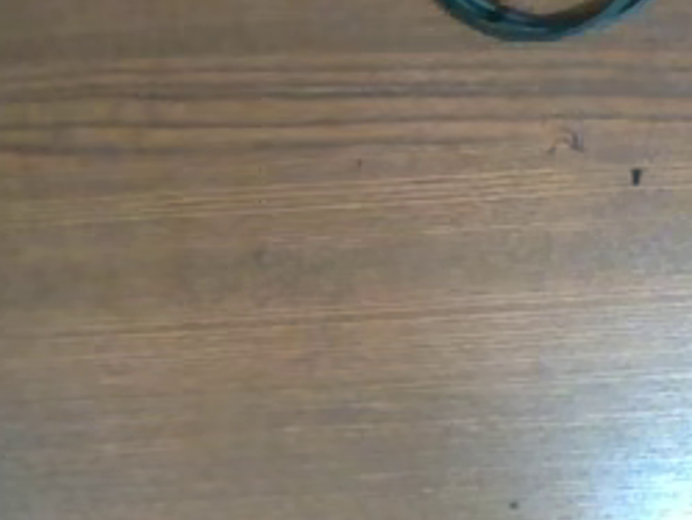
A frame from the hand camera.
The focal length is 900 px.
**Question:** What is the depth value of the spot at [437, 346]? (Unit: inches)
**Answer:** Roughly 14 in from the viewpoint.

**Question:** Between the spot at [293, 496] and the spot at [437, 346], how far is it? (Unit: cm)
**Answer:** It's about 8 cm.

